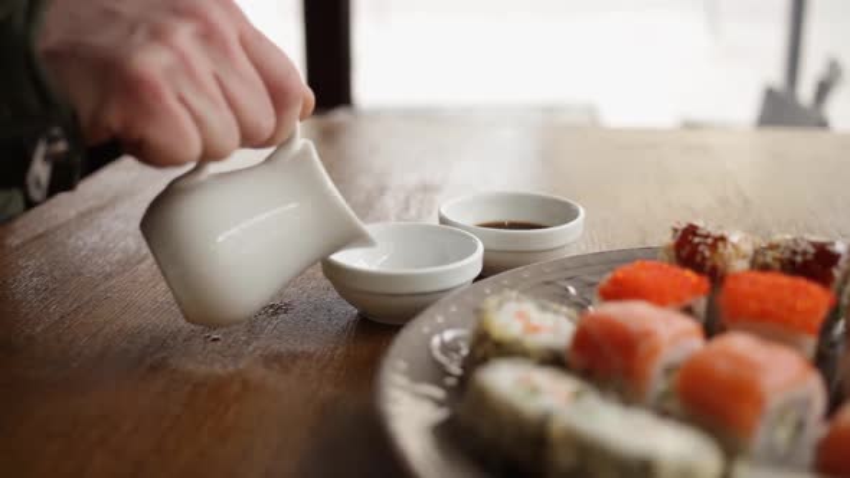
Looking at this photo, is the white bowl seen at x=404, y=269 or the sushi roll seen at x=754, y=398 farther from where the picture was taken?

Farther: the white bowl

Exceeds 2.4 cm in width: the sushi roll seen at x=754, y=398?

Yes

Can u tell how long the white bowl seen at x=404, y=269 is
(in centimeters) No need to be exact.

Somewhere around 7 cm.

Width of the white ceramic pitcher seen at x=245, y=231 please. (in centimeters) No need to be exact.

Just about 8 cm.

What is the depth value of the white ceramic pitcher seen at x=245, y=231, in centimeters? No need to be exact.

The camera is 54 cm from the white ceramic pitcher seen at x=245, y=231.

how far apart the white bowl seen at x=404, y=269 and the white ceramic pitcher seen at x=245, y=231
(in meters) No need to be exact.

0.07 m or so.

